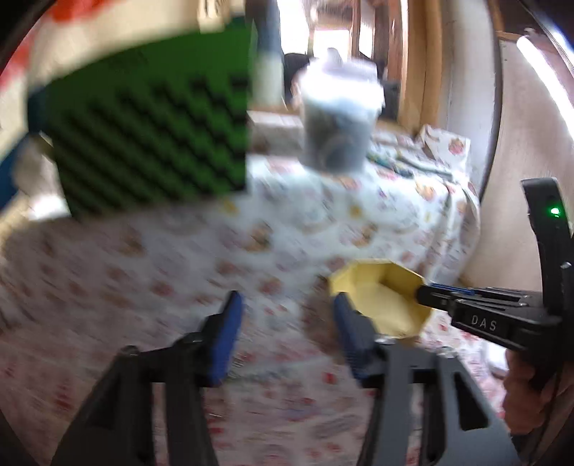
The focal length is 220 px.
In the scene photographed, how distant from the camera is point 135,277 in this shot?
20.1 centimetres

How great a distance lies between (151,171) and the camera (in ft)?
0.43

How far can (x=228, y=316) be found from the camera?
0.09 m

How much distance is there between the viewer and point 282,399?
0.520 feet

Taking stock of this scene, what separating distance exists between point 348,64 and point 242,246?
0.38m

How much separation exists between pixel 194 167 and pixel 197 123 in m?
0.03

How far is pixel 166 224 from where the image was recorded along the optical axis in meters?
0.18

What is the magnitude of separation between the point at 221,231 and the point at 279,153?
142 millimetres

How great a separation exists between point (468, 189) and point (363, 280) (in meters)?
0.24

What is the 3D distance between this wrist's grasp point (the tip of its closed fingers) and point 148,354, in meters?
0.09

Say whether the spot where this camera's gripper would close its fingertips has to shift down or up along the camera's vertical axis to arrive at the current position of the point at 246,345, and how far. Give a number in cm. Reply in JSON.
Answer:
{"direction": "down", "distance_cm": 7.4}

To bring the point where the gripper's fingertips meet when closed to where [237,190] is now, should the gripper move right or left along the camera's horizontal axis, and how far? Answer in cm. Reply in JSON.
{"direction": "left", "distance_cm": 3.7}

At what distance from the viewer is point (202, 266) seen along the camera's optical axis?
8.69 inches

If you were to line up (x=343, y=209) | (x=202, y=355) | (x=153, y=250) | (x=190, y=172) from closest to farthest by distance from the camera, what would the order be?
(x=202, y=355), (x=190, y=172), (x=153, y=250), (x=343, y=209)

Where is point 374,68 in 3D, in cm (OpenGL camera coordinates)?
(16.8, 32.5, -30.0)

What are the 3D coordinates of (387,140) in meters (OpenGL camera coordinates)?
(0.170, 0.165, -0.313)

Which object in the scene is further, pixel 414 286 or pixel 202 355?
pixel 414 286

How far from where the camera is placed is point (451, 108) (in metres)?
0.29

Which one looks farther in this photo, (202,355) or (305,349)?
(305,349)

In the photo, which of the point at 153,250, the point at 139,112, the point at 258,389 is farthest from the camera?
the point at 153,250

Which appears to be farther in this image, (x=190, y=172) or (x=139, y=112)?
(x=190, y=172)

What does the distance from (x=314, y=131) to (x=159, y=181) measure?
15.4 centimetres

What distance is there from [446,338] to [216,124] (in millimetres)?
334

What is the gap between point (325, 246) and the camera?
251 mm

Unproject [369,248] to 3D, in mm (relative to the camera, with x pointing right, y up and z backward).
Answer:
(110, -12, -276)

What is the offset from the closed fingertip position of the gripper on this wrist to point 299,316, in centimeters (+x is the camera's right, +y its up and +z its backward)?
(1.6, -5.4, -11.2)

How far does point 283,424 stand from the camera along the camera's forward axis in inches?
5.42
